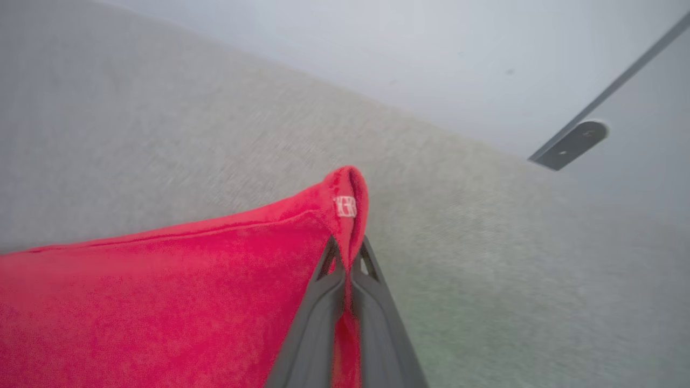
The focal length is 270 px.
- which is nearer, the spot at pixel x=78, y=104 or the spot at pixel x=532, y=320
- the spot at pixel x=532, y=320
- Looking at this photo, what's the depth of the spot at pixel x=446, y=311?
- approx. 16.0 cm
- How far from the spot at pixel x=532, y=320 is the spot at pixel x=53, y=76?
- approx. 41.3 cm
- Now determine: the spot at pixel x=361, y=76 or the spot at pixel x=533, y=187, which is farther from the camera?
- the spot at pixel x=361, y=76
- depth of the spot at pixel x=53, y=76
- approx. 21.5 cm
